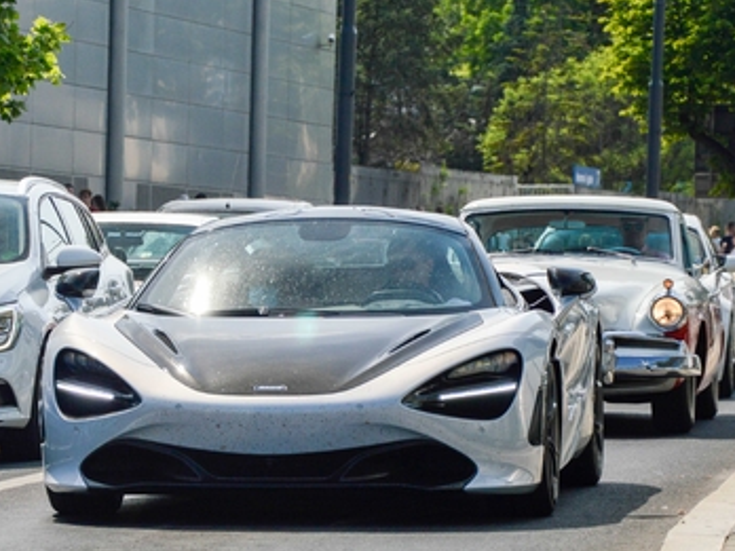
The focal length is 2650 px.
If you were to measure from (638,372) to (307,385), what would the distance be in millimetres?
7090

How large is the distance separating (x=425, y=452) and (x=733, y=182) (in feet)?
231

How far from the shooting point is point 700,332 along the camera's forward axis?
18.0 meters

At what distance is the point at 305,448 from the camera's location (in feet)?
33.7

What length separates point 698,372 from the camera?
1770 cm

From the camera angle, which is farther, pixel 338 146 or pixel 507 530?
pixel 338 146

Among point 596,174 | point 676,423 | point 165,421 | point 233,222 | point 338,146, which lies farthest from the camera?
point 596,174

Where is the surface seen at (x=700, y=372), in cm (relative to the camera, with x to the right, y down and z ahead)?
(224, 66, 1802)

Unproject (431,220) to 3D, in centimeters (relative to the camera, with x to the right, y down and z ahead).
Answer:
(30, -25, 1225)

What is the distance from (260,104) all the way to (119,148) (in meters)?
6.59

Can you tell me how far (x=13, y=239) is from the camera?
15.4 m

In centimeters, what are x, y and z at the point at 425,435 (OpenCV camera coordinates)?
(23, 63, 1038)

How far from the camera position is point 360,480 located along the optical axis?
10.4 m

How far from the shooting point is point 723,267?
21.2 m

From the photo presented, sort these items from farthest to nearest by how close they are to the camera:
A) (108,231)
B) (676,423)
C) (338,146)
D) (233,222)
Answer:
1. (338,146)
2. (108,231)
3. (676,423)
4. (233,222)

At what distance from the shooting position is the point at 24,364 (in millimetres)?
14561

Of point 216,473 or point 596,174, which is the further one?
point 596,174

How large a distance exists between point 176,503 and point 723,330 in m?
9.43

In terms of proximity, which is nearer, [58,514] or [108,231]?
[58,514]

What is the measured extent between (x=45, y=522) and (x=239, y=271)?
4.92 ft

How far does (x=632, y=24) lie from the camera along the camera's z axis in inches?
3144

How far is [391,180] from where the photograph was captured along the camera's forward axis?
6661cm

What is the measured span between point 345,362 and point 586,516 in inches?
56.4
